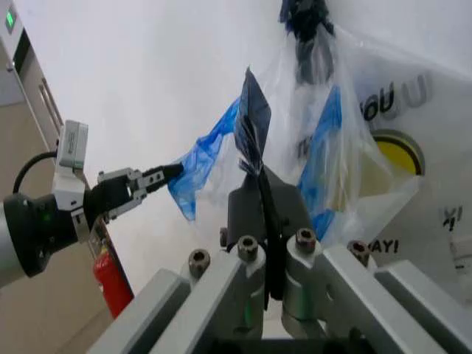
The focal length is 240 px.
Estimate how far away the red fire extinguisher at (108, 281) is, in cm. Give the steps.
Actual size ≈ 8.8 cm
Endpoints: (100, 286), (122, 276)
Apparent size = sqrt((122 - 100)^2 + (286 - 276)^2) = 24 px
Depth = focal length * actual size / apparent size = 240 * 8.8 / 24 = 88.0 cm
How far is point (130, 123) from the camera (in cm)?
62.4
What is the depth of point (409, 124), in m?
0.327
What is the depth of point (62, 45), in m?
0.672
